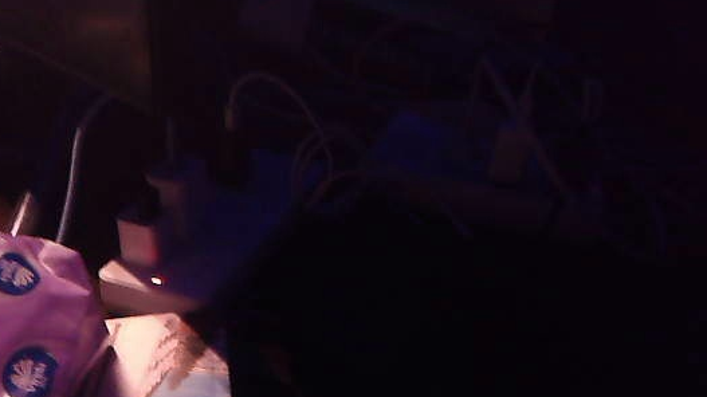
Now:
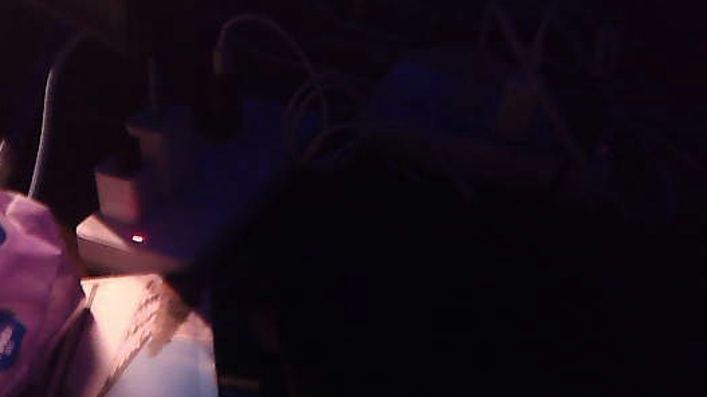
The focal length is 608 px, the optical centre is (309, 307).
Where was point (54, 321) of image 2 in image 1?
[82, 357]
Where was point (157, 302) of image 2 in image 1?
[176, 339]
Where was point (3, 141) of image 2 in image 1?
[28, 194]
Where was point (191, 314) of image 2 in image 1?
[207, 349]
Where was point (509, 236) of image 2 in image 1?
[507, 273]
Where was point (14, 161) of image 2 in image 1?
[39, 213]
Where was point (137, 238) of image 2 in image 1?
[156, 280]
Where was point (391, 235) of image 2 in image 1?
[394, 274]
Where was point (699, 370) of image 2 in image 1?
[695, 396]
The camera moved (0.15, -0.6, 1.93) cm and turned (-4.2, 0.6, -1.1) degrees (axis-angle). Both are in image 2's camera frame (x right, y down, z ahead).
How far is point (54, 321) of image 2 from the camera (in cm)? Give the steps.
Match in image 1: (82, 357)
Lens distortion: small
Corrected for the turn = (82, 357) rotated by (4.2, -0.6, 1.1) degrees = (75, 308)
Disparity in x = 75 - 54 = 21 px
Pixels from centre = 75 - 309 = -234 px
Depth = (focal length × move right - pixels from centre × move ahead) / disparity = (608 × 0.15 - (-234) × 1.93) / 21 = (91.2 - (-451.62)) / 21 = 542.82 / 21 = 25.8 cm
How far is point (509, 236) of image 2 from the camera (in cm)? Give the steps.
Match in image 1: (507, 273)
Lens distortion: small
Corrected for the turn = (507, 273) rotated by (4.2, -0.6, 1.1) degrees = (502, 232)
Disparity in x = 502 - 509 = -7 px, too small to triangulate
Depth by eye ≈ 43.6 cm
